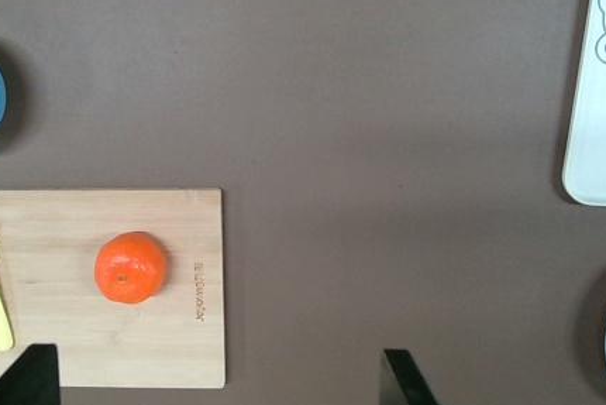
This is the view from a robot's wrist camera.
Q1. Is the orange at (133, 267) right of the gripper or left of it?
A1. Looks like left.

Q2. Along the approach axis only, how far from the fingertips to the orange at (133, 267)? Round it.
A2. The orange at (133, 267) is 40 cm ahead.

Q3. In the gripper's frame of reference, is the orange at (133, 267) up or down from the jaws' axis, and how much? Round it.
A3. The gripper should go 7 cm down.

